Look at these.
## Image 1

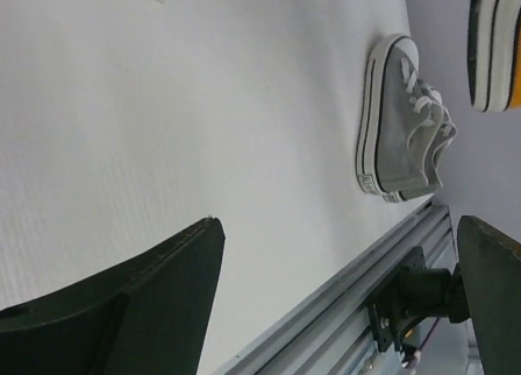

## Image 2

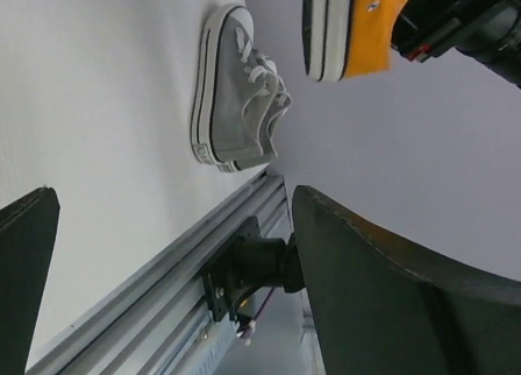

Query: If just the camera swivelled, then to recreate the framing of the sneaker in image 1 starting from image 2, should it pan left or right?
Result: Left.
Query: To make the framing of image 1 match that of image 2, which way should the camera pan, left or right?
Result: Right.
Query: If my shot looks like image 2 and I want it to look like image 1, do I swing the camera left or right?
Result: Left.
